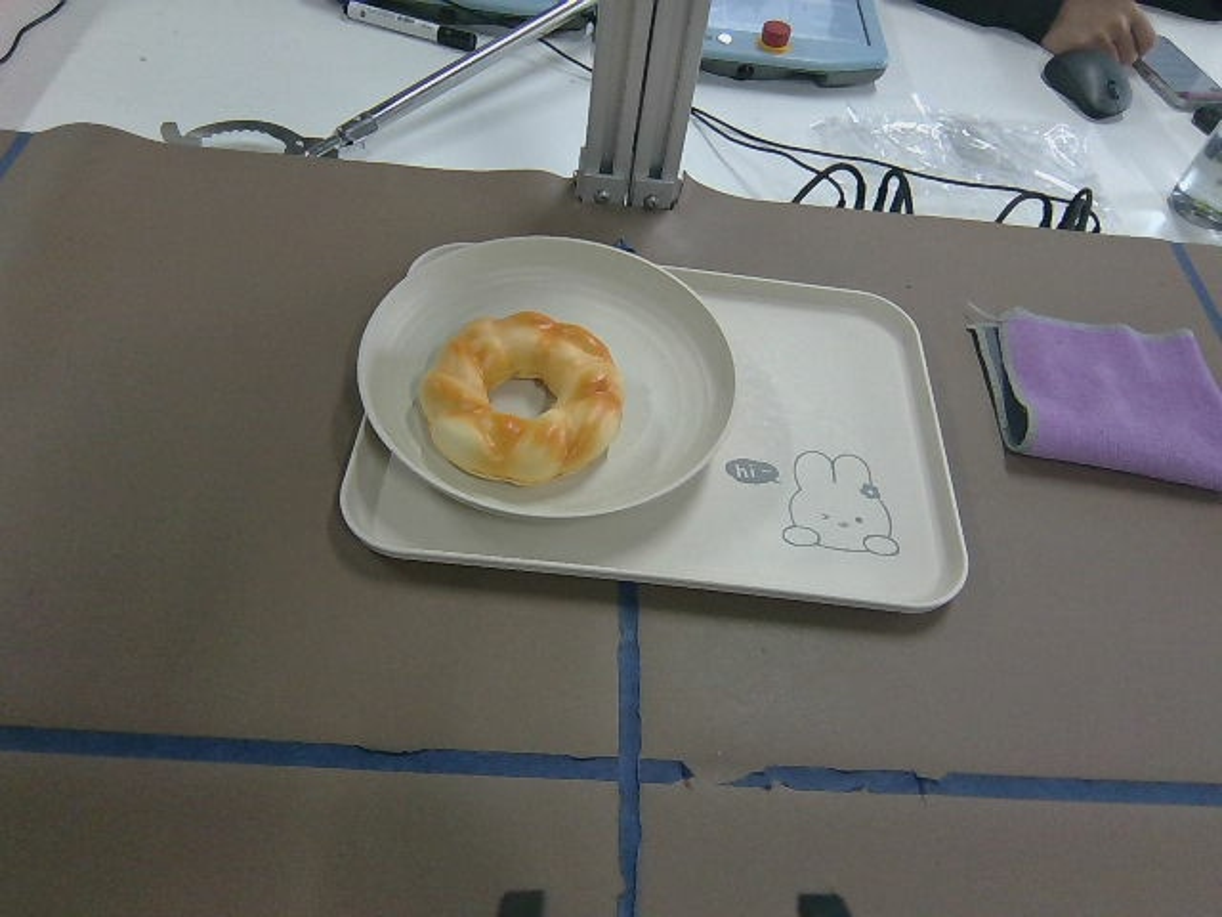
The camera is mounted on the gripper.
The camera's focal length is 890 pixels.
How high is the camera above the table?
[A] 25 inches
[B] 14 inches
[B] 14 inches

